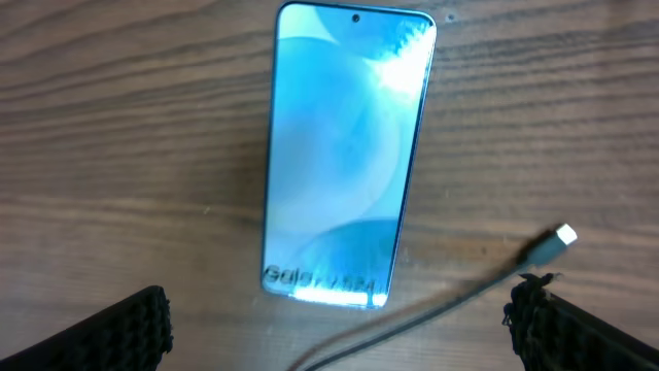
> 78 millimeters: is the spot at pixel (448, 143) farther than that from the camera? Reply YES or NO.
YES
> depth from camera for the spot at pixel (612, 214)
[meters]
0.180 meters
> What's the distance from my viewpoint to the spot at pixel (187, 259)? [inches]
8.0 inches
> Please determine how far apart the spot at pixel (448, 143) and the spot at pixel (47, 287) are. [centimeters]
26.3 centimeters
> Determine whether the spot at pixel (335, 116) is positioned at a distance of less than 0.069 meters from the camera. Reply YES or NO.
NO
